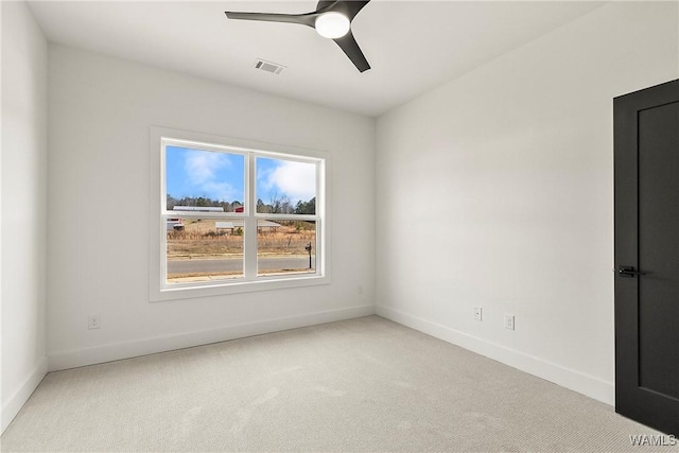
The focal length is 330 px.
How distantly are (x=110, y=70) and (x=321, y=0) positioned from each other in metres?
2.28

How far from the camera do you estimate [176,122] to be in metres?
3.30

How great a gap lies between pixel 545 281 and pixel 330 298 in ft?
7.97

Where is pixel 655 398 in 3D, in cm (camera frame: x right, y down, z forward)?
(192, 104, 201)

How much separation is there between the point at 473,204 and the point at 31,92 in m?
3.75

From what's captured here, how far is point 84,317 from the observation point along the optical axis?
288cm

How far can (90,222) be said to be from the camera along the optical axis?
2916mm

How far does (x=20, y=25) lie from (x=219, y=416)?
2911mm

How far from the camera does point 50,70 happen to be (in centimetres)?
278

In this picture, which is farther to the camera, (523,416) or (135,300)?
(135,300)

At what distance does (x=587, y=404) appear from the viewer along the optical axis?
2260 millimetres

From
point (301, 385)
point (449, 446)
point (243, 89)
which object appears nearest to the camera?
point (449, 446)

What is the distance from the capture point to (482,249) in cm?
319

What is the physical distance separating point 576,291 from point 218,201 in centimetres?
342

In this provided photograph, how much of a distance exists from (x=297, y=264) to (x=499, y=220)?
2.37 meters

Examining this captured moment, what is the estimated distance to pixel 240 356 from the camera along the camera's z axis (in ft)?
10.1

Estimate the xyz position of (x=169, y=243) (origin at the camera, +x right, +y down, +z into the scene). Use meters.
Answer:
(-1.74, 0.17, 3.38)

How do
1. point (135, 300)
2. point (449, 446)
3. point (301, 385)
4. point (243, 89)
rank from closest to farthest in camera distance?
point (449, 446) < point (301, 385) < point (135, 300) < point (243, 89)

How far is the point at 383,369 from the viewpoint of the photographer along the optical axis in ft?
9.24

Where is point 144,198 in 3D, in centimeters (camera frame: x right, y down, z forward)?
(-185, -26, 315)

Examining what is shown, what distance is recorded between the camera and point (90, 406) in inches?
87.0

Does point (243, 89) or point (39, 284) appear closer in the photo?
point (39, 284)

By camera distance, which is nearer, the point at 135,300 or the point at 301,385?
the point at 301,385
